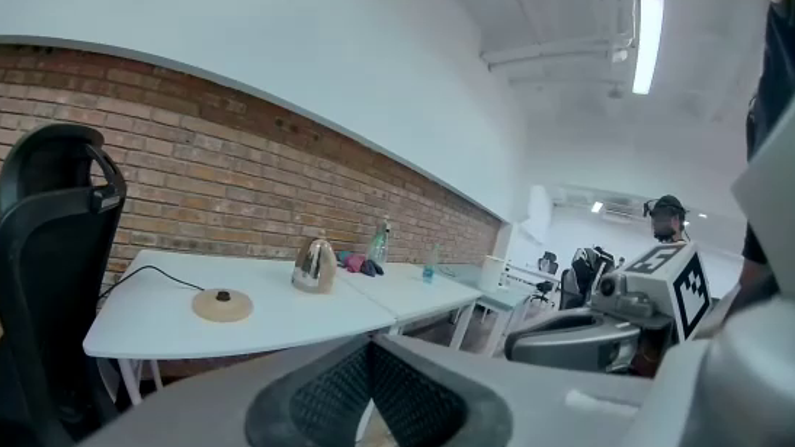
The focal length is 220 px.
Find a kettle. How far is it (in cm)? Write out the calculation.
Location: (314, 267)
Edges: (295, 265), (336, 265)
Apparent span = 336 - 295 = 41 px
True span ≈ 15.3 cm
Distance from the camera = focal length × true span / apparent span = 220 × 15.3 / 41 = 82.1 cm
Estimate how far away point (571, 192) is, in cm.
446.6
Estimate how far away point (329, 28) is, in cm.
81.5
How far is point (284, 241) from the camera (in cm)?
103.3
